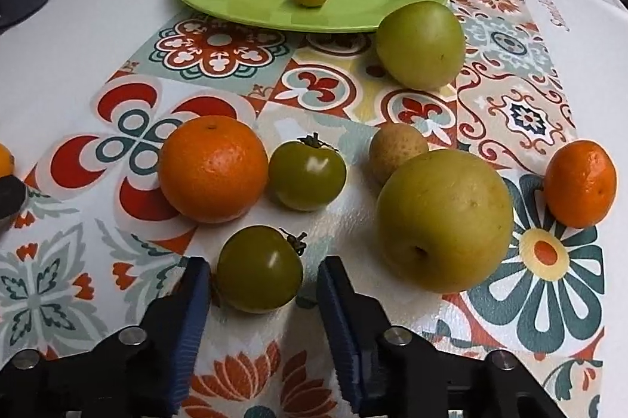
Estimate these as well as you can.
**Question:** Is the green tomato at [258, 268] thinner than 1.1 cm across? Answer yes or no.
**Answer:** no

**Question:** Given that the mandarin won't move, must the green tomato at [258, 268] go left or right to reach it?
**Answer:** right

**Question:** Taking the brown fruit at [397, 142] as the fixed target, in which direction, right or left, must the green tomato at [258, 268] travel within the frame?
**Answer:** right

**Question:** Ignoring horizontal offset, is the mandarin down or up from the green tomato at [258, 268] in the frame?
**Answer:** up

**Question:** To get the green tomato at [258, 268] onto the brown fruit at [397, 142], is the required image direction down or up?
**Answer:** up

